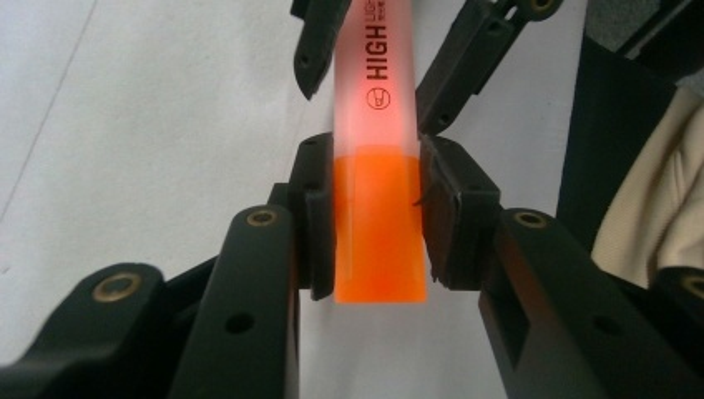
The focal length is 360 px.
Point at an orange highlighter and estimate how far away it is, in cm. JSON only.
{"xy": [379, 255], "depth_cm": 8.3}
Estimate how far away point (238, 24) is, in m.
0.145
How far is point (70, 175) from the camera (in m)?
0.130
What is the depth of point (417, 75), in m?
0.148
